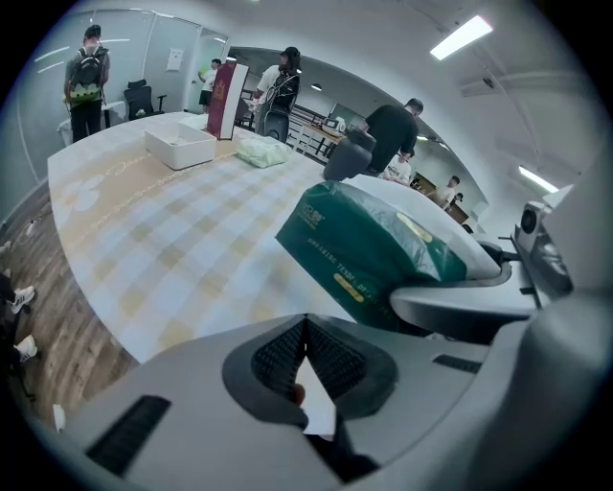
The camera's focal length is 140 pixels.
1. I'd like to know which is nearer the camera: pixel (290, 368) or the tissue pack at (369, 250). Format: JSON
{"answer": "pixel (290, 368)"}
